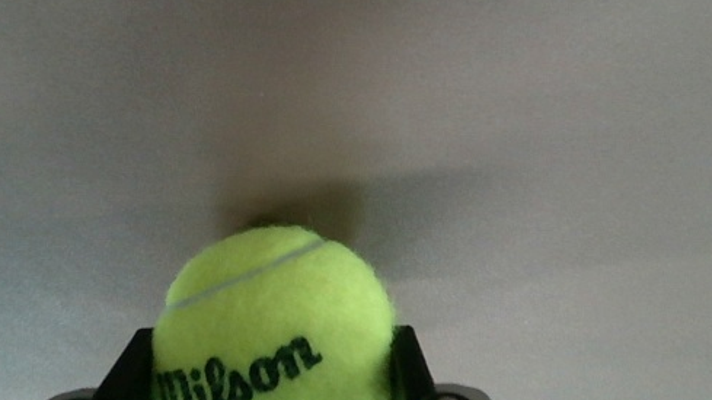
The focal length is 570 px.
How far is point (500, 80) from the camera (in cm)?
13.7
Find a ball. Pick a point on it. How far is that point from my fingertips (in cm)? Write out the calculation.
Where the fingertips would meet: at (275, 349), depth ≈ 16.4 cm
Ball: at (274, 330), depth ≈ 12.8 cm
Forward = object depth - fingertip depth = 12.8 - 16.4 = -3.6 cm
Right of the fingertips ≈ 0.2 cm
Down from the fingertips ≈ -1.7 cm
Straight-line distance = √(forward² + right² + down²) = √((-3.6)² + 0.2² + (-1.7)²) = 4.0 cm
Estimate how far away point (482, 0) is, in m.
0.12
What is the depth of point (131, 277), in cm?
18.0
